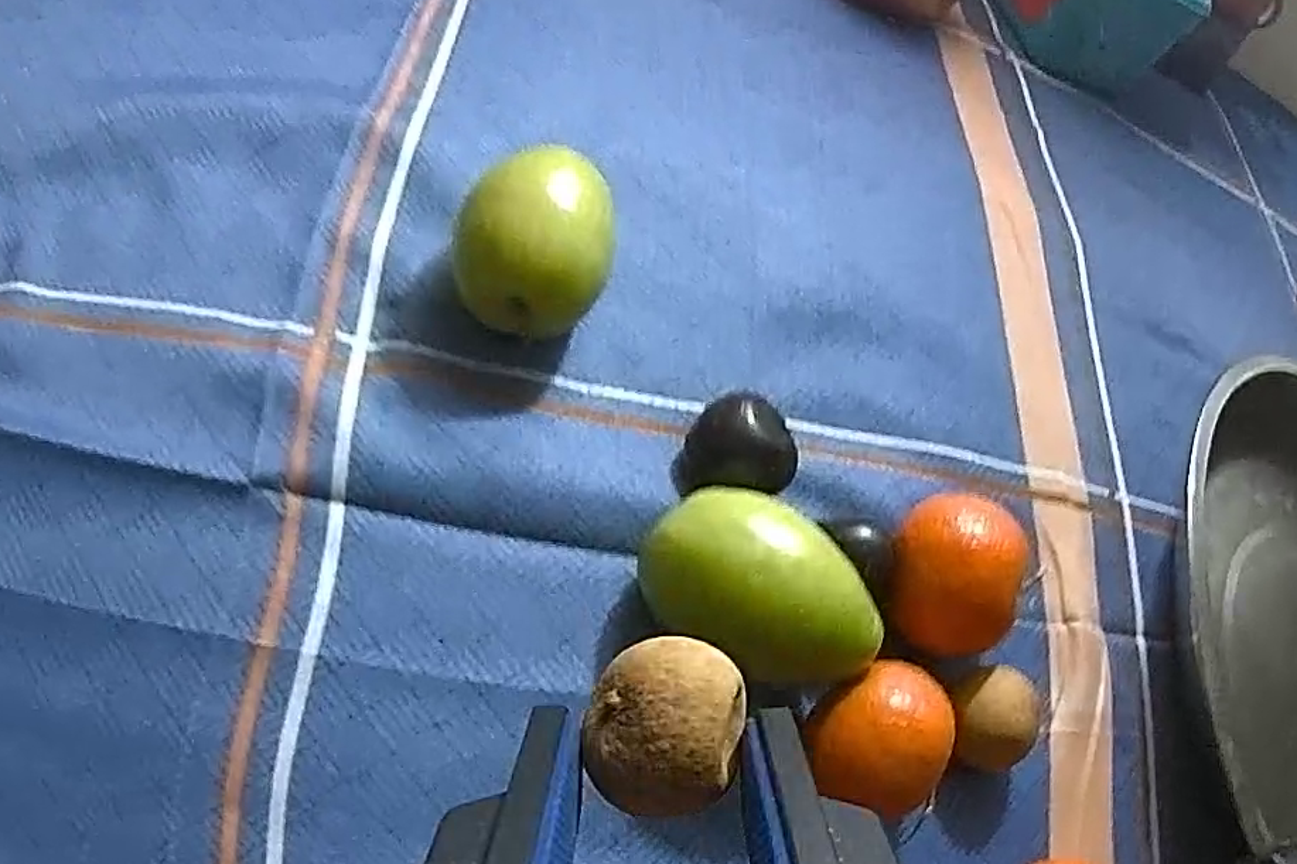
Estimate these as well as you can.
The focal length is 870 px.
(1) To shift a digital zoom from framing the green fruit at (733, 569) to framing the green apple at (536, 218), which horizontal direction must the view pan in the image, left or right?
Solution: left
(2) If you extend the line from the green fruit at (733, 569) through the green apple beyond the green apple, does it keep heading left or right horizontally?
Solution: left
